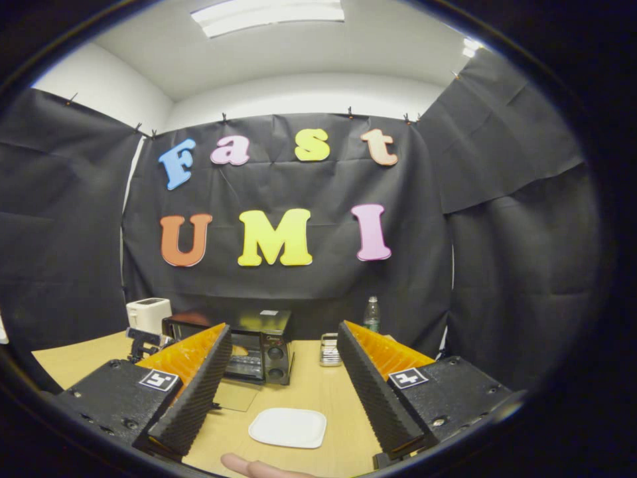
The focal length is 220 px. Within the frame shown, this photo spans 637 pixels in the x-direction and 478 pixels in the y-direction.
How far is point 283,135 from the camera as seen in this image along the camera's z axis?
1.122 meters

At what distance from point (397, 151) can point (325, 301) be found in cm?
104.3

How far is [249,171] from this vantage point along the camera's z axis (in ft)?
3.476

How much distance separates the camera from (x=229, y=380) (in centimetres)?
42.1

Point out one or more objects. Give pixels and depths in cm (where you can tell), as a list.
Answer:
- plate [286, 428]
- oven [260, 345]: 42.4 cm

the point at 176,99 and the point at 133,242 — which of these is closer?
the point at 133,242

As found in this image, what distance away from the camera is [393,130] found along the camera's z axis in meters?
1.163

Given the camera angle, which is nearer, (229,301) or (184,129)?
(229,301)

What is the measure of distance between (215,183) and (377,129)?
1.072m

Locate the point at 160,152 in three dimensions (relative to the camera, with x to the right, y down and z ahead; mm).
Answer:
(-1030, -690, 1014)

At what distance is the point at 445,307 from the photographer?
0.904m

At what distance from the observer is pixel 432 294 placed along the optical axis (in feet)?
3.025

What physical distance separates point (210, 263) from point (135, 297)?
0.609 metres

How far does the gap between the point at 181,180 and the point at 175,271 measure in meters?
0.602

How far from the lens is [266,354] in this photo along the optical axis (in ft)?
1.390

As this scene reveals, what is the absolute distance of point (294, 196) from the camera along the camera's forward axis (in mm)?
1065

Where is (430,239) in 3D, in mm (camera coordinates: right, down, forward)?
(588, -1, 986)

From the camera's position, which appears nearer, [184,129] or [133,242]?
[133,242]
